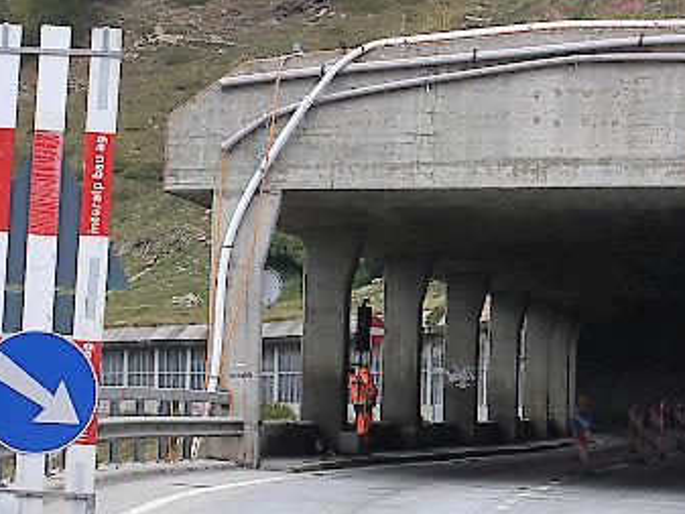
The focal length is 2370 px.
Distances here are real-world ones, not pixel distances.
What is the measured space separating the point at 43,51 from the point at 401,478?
73.1 ft

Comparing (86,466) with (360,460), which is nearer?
(86,466)

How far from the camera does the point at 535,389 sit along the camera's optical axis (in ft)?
217

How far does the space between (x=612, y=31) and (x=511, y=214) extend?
6.69m

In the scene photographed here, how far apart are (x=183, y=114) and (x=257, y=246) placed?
8.02 feet

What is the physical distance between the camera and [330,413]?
4139 centimetres

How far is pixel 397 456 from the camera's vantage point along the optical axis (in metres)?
42.1

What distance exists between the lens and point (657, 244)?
48.2 meters

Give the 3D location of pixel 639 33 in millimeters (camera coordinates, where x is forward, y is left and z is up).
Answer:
(32926, -4138, 3118)

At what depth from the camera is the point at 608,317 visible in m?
76.1

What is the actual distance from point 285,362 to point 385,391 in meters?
18.1

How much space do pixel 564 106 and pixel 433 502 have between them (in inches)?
304

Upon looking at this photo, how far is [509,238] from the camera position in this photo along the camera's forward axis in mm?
45536

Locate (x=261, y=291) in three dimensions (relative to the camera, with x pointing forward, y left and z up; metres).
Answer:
(36.02, 1.23, -0.52)

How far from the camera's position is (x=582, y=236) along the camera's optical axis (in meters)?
45.3

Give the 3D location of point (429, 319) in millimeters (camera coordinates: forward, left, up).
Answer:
(79823, -2944, -2122)

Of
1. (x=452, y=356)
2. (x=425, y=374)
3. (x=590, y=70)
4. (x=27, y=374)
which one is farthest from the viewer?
(x=425, y=374)

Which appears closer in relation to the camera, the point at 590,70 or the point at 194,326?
the point at 590,70

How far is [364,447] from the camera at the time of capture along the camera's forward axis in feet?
133

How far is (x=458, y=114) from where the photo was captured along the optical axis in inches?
1334

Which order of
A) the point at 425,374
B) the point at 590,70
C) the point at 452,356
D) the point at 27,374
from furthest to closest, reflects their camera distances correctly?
the point at 425,374 > the point at 452,356 > the point at 590,70 > the point at 27,374

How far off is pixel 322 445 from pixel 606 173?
9.54 m

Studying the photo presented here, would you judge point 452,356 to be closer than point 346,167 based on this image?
No
